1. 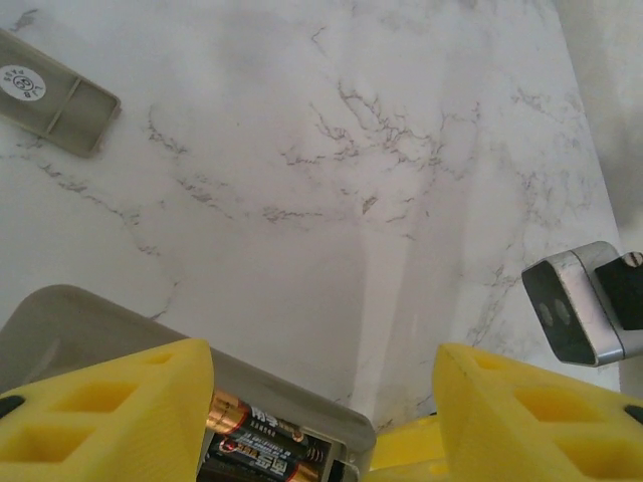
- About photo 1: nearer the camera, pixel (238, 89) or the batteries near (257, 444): the batteries near (257, 444)
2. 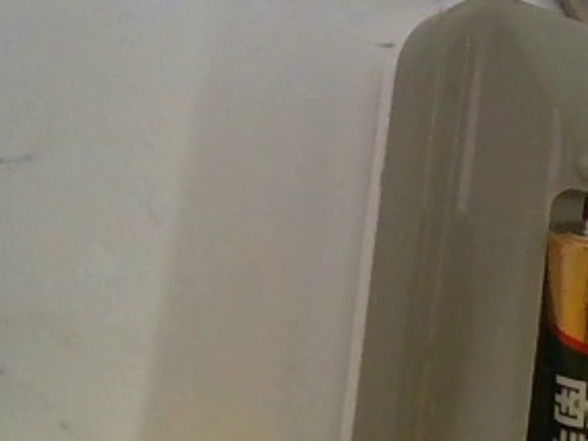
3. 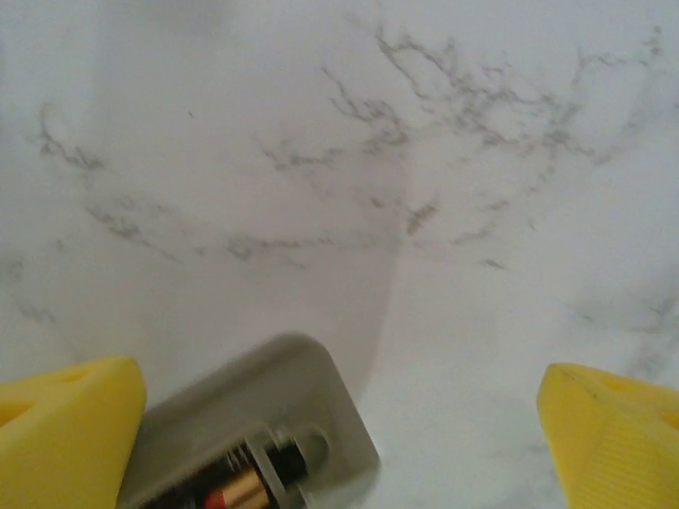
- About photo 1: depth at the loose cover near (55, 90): 119 mm
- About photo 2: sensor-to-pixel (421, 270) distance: 85 mm
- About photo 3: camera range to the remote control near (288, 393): 100 mm
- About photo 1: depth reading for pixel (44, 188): 114 mm
